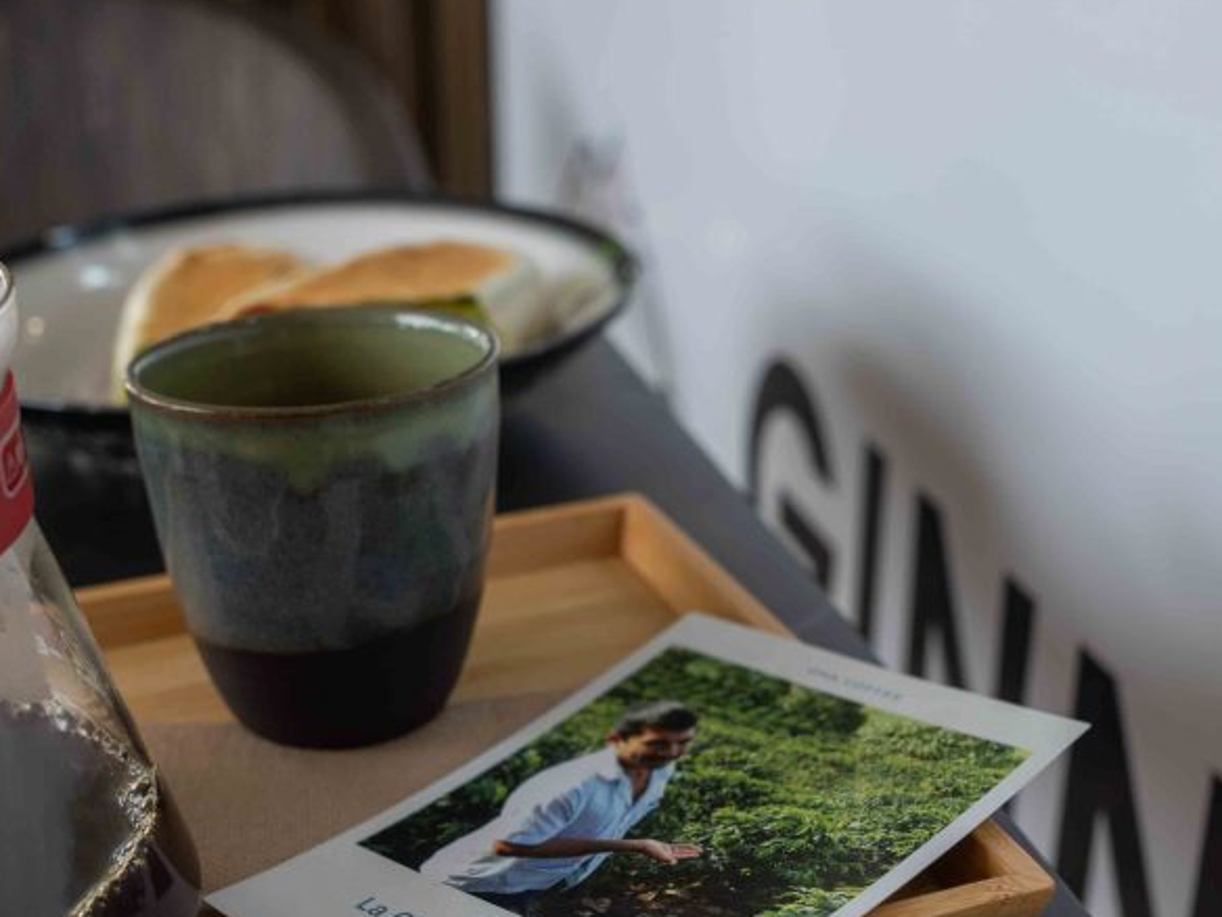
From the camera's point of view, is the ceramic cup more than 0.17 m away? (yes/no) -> Yes.
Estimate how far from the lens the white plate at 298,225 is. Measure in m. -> 0.712
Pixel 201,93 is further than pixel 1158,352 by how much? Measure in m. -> 0.449
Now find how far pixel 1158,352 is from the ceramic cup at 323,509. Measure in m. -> 0.231
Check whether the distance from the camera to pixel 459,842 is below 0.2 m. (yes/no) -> No.
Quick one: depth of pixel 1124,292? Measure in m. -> 0.523
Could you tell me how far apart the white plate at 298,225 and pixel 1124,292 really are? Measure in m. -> 0.297
